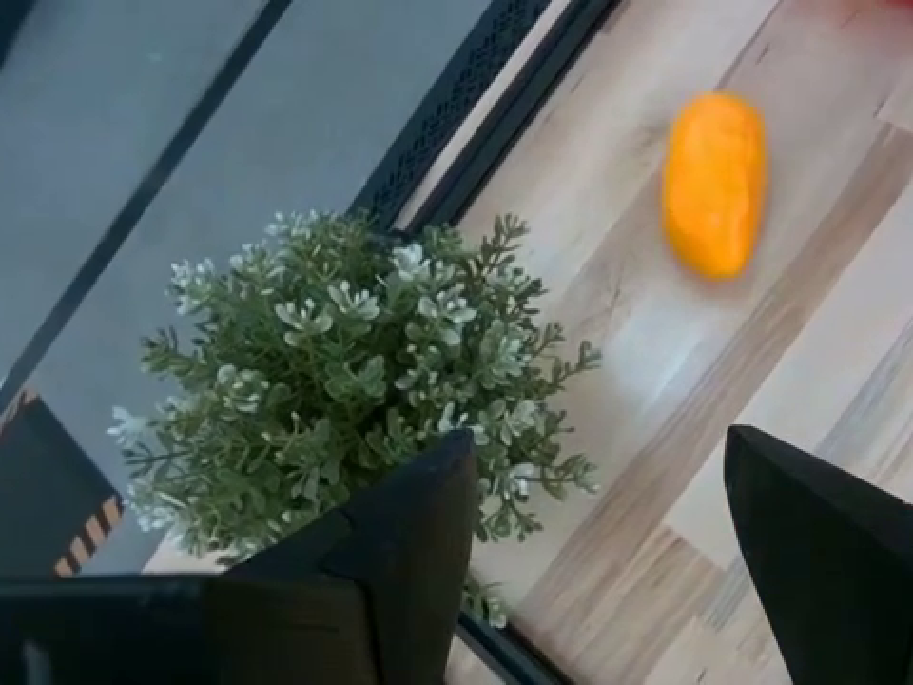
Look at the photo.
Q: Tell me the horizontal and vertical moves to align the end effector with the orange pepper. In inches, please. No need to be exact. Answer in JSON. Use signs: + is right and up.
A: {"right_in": 3, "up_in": 1}
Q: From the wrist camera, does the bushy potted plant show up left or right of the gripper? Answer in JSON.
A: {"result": "left"}
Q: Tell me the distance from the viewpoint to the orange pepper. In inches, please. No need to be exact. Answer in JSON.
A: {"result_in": 13}
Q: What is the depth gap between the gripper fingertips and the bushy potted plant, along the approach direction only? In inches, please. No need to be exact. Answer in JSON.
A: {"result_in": 4}
